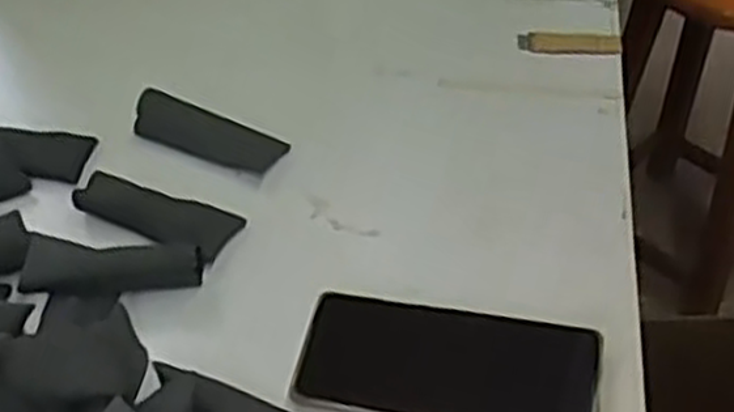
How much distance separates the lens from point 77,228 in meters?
0.626

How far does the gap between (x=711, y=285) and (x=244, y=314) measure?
3.689 ft

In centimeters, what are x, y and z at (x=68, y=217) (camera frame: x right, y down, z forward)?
(-19.5, 0.8, 63.3)

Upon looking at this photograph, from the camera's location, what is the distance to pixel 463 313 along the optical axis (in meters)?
0.559

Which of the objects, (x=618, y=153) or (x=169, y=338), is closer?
(x=169, y=338)

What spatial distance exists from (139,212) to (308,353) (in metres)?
0.160

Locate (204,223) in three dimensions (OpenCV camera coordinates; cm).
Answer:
(-10.4, 1.1, 62.0)

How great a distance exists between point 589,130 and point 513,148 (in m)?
0.057

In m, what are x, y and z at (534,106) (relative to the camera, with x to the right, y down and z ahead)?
(0.123, -0.073, 0.713)

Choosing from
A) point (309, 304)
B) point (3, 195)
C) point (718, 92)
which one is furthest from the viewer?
point (718, 92)

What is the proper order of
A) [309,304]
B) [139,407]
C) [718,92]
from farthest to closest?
1. [718,92]
2. [309,304]
3. [139,407]

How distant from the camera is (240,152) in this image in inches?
26.25

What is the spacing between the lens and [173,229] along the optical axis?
618 mm

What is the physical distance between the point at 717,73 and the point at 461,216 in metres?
0.942

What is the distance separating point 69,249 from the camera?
58.0cm

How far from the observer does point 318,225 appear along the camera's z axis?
0.620 metres

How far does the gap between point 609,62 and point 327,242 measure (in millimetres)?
279

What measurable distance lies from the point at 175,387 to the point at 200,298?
0.098m

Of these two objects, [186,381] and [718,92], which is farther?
[718,92]

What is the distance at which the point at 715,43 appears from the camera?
1367mm

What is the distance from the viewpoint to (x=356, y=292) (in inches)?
22.40

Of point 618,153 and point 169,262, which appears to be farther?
point 618,153

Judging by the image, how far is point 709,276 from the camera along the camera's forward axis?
59.11 inches
